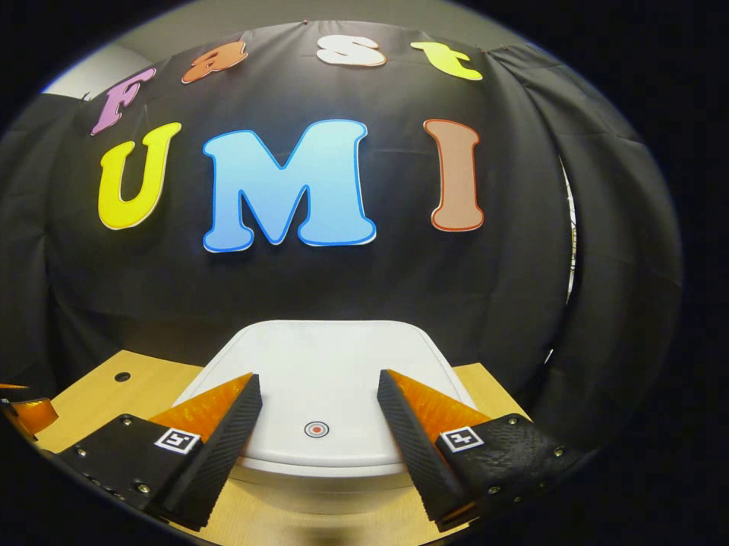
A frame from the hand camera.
**Question:** Which one's further back, the point at (371, 434) or the point at (417, 301)?
[A] the point at (371, 434)
[B] the point at (417, 301)
**Answer:** B

**Question:** What distance is there between the point at (149, 162) and the point at (172, 236)?
[A] 35.8 centimetres
[B] 22.8 centimetres
[C] 56.3 centimetres
**Answer:** B

**Question:** How far away from the viewer does the point at (234, 184) sit?
[A] 79.4 centimetres
[B] 38.6 centimetres
[C] 55.4 centimetres
**Answer:** B

**Question:** Now determine: the point at (375, 101) or the point at (269, 408), which is farther from the camera?
[A] the point at (269, 408)
[B] the point at (375, 101)
**Answer:** B

**Question:** the camera and the point at (172, 236) less than 20 centimetres apart?
[A] Yes
[B] No
**Answer:** B

